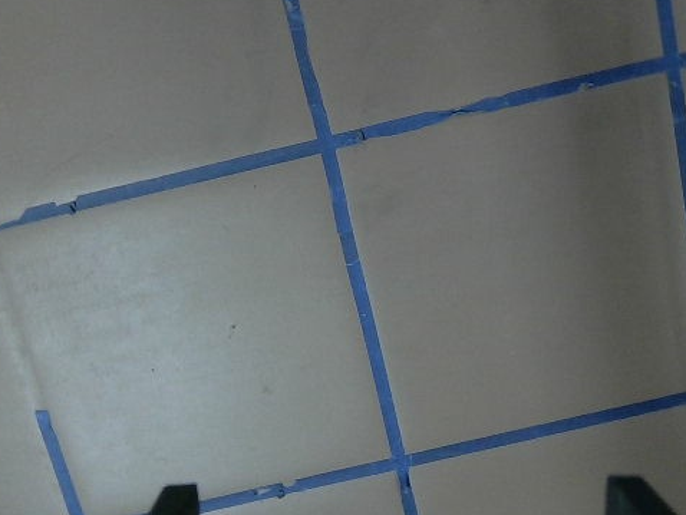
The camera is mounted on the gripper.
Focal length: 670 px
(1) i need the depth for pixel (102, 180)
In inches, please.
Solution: 18.0 in.
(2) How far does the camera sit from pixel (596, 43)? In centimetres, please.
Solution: 44.2 cm.
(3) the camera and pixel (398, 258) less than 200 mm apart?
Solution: No.
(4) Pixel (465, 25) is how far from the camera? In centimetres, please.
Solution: 43.9 cm.
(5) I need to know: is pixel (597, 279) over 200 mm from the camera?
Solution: Yes.
